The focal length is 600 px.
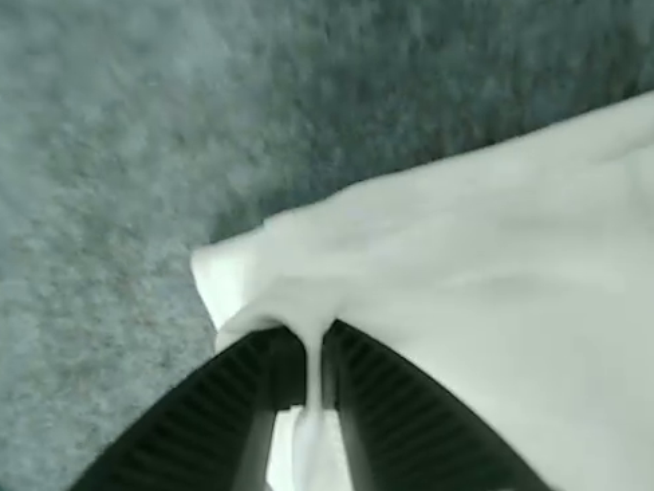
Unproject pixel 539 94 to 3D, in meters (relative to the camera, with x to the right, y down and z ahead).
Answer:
(0.049, -0.035, 0.137)

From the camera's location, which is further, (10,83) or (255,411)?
(10,83)

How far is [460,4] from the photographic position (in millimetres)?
131

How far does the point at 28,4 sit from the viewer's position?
0.13m

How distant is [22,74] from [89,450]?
0.339 feet

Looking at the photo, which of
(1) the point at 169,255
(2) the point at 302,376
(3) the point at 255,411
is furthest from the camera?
(1) the point at 169,255

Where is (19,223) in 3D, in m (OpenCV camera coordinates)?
(-0.076, -0.006, 0.152)

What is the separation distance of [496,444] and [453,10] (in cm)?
9.1

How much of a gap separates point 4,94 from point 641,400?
0.17 metres

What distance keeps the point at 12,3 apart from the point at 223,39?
0.152 feet

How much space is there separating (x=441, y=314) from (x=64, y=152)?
0.10m

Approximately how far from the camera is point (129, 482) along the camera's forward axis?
84 millimetres

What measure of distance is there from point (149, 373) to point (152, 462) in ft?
0.27

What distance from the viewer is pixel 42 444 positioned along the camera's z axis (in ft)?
0.57

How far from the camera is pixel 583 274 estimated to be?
138 mm

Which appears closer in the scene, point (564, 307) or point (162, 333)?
point (564, 307)

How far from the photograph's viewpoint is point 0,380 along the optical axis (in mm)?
168

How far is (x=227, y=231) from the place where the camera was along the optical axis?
0.15 meters

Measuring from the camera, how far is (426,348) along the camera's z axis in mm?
143

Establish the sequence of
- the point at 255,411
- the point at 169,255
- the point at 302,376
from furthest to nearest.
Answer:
1. the point at 169,255
2. the point at 302,376
3. the point at 255,411

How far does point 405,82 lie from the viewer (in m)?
0.14

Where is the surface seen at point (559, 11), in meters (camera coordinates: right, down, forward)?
(0.051, -0.052, 0.131)

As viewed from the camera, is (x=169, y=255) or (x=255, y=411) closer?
(x=255, y=411)
